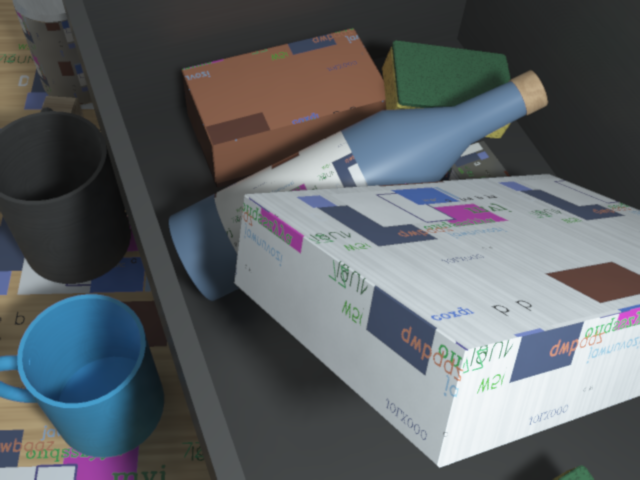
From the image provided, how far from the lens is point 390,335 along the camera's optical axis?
1.129 feet

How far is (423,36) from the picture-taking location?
791mm

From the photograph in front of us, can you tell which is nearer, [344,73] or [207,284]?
[207,284]

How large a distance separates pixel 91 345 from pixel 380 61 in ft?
1.382

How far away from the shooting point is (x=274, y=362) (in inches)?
23.27

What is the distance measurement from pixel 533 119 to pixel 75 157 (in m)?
0.423

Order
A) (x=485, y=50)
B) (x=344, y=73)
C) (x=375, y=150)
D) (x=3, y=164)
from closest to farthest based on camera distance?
(x=375, y=150) < (x=3, y=164) < (x=344, y=73) < (x=485, y=50)

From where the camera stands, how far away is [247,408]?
1.867ft

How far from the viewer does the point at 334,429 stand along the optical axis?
56.3 centimetres

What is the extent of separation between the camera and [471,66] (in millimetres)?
661

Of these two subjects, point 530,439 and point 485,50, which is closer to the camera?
point 530,439

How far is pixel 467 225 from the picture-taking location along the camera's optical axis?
1.485 feet

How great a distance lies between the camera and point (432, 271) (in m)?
0.377

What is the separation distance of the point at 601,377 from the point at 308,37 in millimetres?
468

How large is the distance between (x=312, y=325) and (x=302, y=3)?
1.301 feet

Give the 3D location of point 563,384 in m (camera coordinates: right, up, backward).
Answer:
(0.117, -0.069, -0.359)

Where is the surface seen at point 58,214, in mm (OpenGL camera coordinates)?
(-192, 19, -549)

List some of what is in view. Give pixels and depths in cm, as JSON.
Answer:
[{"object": "mug", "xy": [74, 220], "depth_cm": 56.2}]
